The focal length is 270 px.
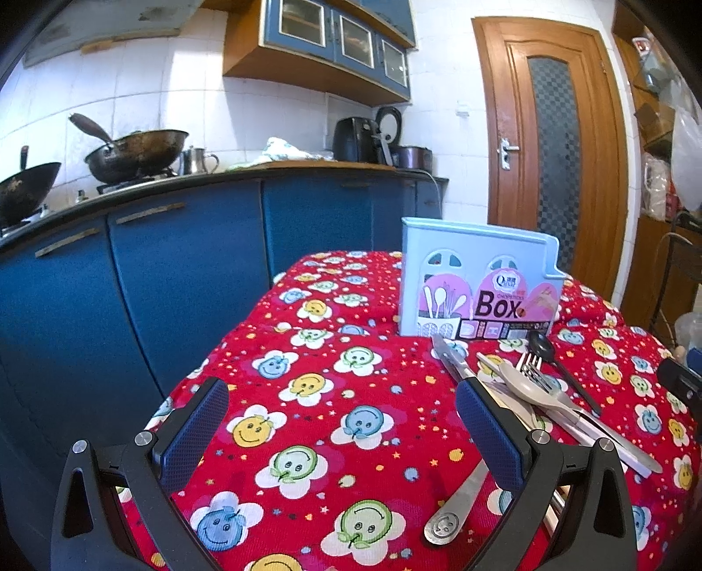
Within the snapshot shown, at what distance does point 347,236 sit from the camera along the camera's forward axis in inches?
35.65

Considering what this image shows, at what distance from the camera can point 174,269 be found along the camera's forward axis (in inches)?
19.55

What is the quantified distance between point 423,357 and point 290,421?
0.412 ft

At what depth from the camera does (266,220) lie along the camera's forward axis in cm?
64.9

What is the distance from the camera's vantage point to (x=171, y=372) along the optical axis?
0.533m

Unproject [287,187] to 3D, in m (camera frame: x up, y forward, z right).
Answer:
(0.302, 0.667, -0.153)

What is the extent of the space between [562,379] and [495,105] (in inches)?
61.99

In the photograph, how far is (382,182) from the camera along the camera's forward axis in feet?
3.240

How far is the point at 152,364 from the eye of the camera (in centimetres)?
49.1

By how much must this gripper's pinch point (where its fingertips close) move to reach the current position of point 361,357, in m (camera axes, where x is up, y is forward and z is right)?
(-0.015, 0.105, 0.014)

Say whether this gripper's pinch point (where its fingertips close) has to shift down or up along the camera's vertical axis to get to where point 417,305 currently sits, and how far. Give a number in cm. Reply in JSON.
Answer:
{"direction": "up", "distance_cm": 3.1}

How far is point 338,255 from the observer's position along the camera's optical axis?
0.550 meters

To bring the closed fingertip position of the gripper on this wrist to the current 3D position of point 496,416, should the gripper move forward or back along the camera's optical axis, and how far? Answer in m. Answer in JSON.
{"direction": "back", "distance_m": 0.056}

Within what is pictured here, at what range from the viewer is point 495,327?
0.804 ft

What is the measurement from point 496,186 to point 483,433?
1561mm

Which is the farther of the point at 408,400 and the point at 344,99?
the point at 344,99

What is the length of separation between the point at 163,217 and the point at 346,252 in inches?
15.69

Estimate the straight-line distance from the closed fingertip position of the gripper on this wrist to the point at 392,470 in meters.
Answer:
0.068

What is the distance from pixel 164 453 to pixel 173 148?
2.573ft

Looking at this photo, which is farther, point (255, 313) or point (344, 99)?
point (344, 99)

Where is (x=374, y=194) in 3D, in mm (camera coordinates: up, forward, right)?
(399, 966, 112)

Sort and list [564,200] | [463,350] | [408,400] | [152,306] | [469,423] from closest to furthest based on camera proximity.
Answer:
[469,423] → [408,400] → [463,350] → [152,306] → [564,200]

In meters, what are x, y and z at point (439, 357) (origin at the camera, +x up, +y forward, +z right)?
(-0.050, 0.224, 0.083)

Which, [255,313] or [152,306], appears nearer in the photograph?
[255,313]

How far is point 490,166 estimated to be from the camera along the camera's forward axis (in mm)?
1221

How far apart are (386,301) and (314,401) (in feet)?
0.597

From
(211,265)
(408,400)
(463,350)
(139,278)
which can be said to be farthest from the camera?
(211,265)
